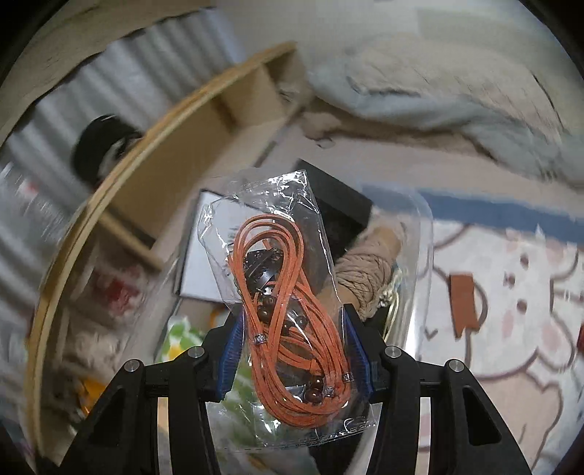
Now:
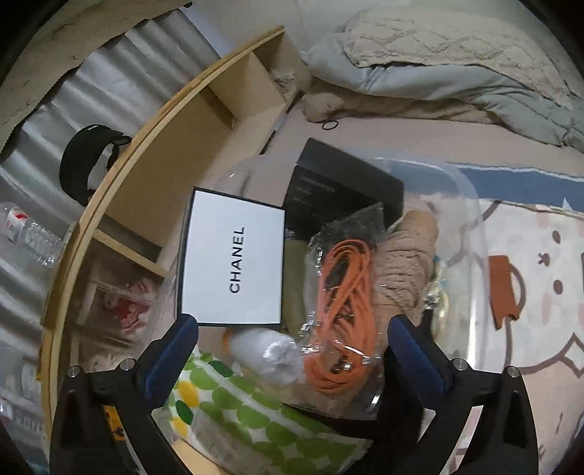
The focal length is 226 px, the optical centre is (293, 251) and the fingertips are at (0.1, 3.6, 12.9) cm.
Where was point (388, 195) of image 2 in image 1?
[357, 211]
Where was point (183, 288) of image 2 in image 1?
[184, 280]
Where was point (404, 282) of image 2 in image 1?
[362, 278]
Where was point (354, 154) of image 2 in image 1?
[333, 175]
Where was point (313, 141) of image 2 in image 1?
[301, 161]
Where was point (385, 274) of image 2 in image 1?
[347, 270]
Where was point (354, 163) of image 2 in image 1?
[331, 182]
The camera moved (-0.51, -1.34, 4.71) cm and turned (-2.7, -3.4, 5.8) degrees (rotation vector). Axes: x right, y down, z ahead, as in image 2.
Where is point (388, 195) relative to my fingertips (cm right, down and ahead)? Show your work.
Match in image 1: (357, 211)
Lens distortion: too large to triangulate
Depth by eye ~ 17.9 cm
Right of the camera ~ 8.2 cm
Down from the camera ~ -4.8 cm
Offset = (right, down, depth) - fingertips = (8.2, -4.8, 17.9) - (0.1, 3.6, 12.9) = (8.1, -8.4, 5.0) cm
Would closing now pinch that exact spot? no
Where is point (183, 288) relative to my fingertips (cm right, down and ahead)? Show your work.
Match in image 1: (184, 280)
Lens distortion: small
With the camera's turn undone = (184, 280) rotated by (2.7, 3.4, -5.8) degrees = (203, 278)
Disparity in x = 203 - 183 = 20 px
Pixels from centre = 203 - 293 = -90 px
Depth = (focal length * move right - pixels from centre * move ahead) / disparity = (226 * (-0.51) - (-90) * 4.71) / 20 = (-115.26 - (-423.9)) / 20 = 308.64 / 20 = 15.4 cm
Right of the camera ~ -8.3 cm
Down from the camera ~ 2.8 cm
Offset = (right, down, depth) - fingertips = (-8.3, 2.8, 15.4) - (0.1, 3.6, 12.9) = (-8.4, -0.8, 2.5) cm
Would closing now pinch that exact spot? no
